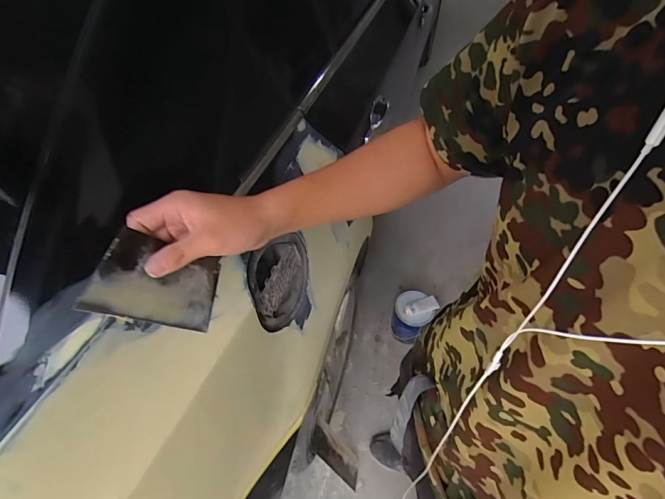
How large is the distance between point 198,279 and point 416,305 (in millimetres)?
1094

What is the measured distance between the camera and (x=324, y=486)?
1.169m

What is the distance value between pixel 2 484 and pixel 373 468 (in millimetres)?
1074

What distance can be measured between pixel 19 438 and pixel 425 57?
2.820m

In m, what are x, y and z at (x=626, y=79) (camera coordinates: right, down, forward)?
(0.155, -0.090, 0.207)

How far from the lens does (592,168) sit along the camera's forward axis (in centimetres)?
22.8

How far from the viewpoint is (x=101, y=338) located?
1.349 ft

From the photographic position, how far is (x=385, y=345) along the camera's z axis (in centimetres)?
143.8

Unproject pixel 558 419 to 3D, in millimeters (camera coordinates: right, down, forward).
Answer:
(158, 119, 274)

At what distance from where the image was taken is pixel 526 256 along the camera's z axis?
0.288 m

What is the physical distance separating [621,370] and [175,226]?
352 millimetres

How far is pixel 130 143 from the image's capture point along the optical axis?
140.6 cm

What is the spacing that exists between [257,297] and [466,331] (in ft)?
1.046

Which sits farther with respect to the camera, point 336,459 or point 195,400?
point 336,459

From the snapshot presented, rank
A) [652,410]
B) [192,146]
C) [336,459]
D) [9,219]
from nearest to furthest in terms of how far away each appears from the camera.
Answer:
[652,410]
[9,219]
[336,459]
[192,146]

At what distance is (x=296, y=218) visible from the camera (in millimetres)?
405

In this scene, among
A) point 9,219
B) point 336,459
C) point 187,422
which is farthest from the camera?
point 336,459

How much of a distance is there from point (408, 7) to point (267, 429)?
1445 mm

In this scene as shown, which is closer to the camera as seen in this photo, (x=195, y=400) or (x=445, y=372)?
(x=445, y=372)

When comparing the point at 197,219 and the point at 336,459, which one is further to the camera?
the point at 336,459

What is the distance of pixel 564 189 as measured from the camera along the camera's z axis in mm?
247

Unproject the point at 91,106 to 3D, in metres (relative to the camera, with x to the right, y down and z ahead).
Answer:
(-0.764, -0.453, 1.235)

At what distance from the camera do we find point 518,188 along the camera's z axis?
295 millimetres
